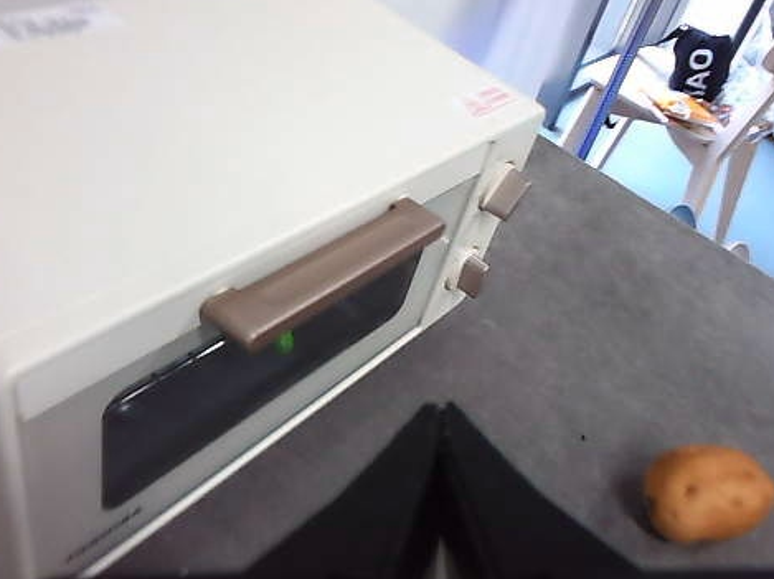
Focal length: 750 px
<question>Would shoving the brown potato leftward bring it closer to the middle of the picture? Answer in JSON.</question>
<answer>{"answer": "yes"}</answer>
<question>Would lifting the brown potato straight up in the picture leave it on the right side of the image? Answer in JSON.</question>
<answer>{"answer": "yes"}</answer>
